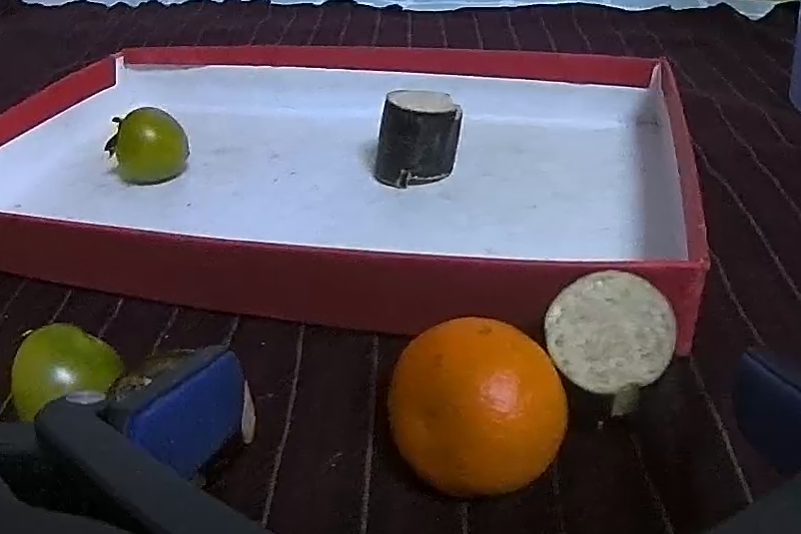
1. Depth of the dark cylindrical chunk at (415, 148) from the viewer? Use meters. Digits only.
0.300
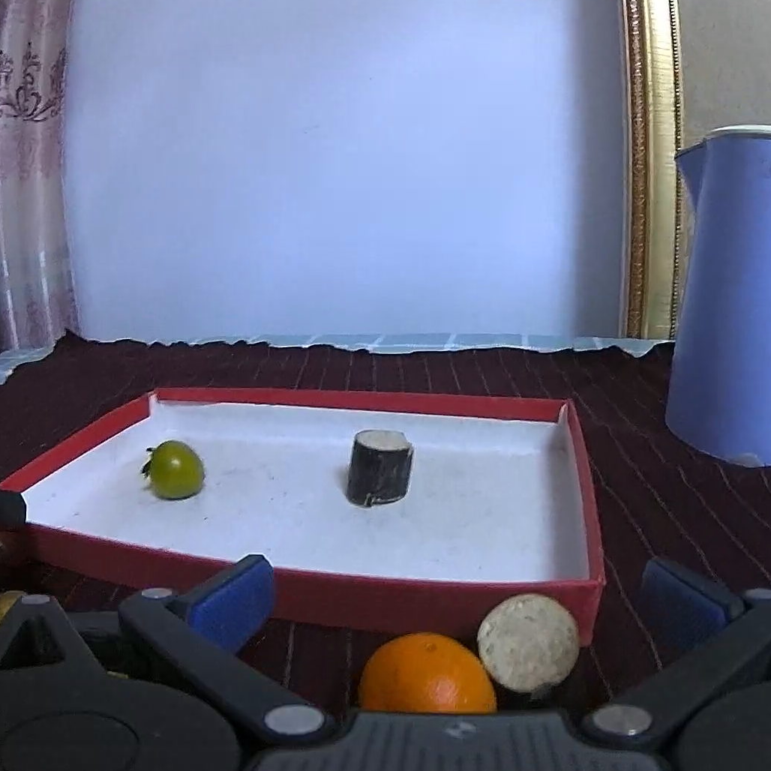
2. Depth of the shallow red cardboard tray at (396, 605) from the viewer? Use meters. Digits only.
0.197
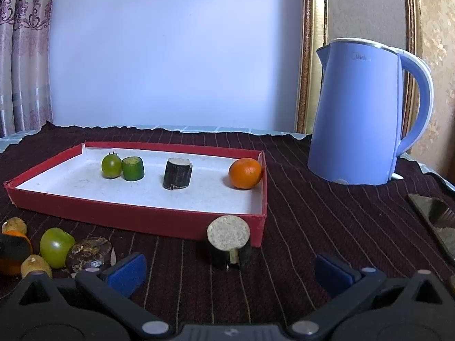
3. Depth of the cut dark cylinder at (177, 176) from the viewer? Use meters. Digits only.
0.306
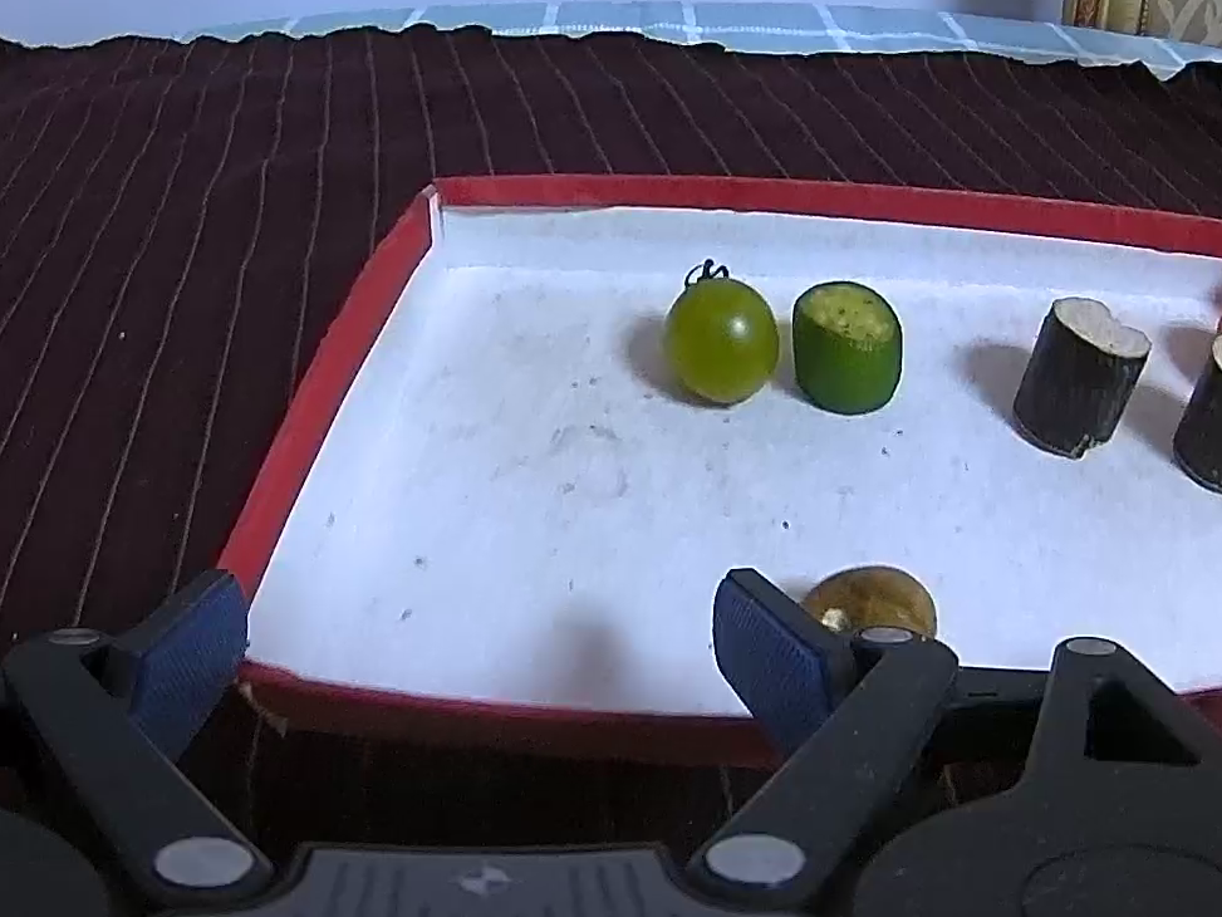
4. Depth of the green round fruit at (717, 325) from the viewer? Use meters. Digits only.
0.248
